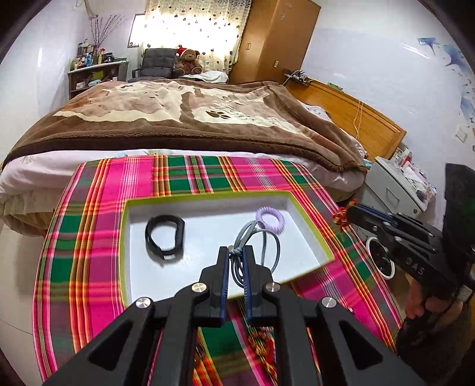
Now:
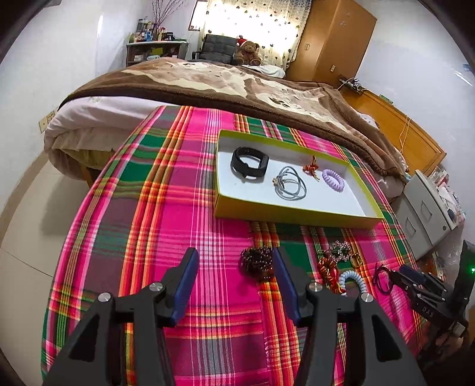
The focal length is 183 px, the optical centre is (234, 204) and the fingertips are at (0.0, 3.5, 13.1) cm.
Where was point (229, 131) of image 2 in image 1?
[137, 198]
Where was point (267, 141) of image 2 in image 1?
[181, 198]
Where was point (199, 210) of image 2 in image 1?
[118, 309]
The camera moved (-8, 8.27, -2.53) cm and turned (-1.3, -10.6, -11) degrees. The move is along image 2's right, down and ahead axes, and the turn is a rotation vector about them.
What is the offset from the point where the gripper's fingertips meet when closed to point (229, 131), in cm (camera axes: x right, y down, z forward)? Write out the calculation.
In image 1: (137, 198)
Lens distortion: too large to triangulate
Estimated depth ≈ 27.6 cm
Right of the camera ≈ -0.8 cm
Down from the camera ≈ -11.7 cm
Offset = (right, down, depth) − fingertips = (-0.8, -11.7, 27.6) − (0.0, 3.5, 13.1) = (-0.8, -15.2, 14.5) cm
Would closing now pinch that exact spot? no
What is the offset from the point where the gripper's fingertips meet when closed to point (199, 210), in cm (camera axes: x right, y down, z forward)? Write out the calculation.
In image 1: (118, 309)
Lens distortion: too large to triangulate
Estimated depth ≈ 20.0 cm
Right of the camera = (x − centre x) × depth ÷ focal length = (199 − 234) × 20.0 ÷ 183 = -3.8 cm
Down from the camera = (y − centre y) × depth ÷ focal length = (210 − 204) × 20.0 ÷ 183 = 0.7 cm
Offset = (right, down, depth) − fingertips = (-3.8, 0.7, 20.0) − (0.0, 3.5, 13.1) = (-3.8, -2.8, 6.9) cm
Would closing now pinch that exact spot? no
